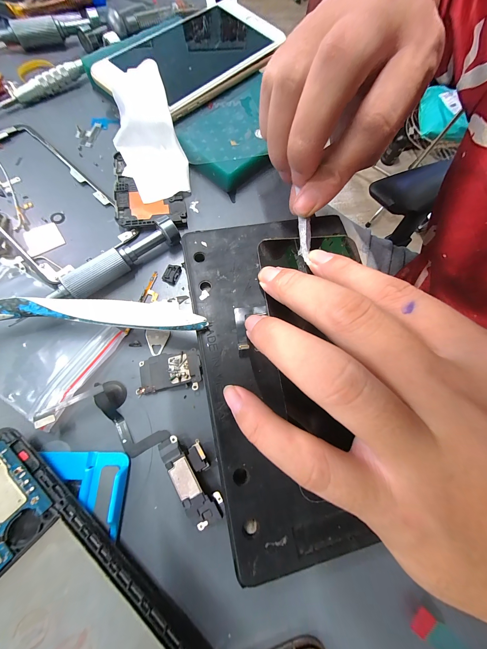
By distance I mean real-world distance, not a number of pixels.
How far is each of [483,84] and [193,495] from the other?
0.393 m

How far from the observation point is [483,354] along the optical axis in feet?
0.265

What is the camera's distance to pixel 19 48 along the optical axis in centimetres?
20.0

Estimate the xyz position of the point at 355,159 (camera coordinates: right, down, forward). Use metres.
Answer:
(0.059, -0.086, 0.118)

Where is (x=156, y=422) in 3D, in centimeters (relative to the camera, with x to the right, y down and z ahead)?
(-4.8, 5.3, 12.2)

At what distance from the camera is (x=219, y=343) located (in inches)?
4.85

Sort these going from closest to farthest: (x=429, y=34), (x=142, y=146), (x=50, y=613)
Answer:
(x=50, y=613) < (x=429, y=34) < (x=142, y=146)

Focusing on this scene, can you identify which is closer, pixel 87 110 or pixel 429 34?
pixel 429 34

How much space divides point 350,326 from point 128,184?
0.594 feet

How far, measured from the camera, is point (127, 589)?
89mm

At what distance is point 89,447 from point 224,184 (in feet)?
0.620

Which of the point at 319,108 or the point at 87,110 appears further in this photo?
the point at 87,110

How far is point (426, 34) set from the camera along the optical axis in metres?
0.106

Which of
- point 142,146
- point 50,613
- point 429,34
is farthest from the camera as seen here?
point 142,146

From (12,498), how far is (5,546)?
16mm

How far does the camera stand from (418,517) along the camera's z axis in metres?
0.074

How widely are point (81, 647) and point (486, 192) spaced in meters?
0.373

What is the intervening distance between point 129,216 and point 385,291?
16.5 cm

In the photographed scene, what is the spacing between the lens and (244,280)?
136 millimetres

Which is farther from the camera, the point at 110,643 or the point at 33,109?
the point at 33,109

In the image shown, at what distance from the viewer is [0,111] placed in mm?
176

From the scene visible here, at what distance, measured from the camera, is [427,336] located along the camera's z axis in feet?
0.298

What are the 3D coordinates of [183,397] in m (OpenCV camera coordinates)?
(-0.034, 0.041, 0.128)
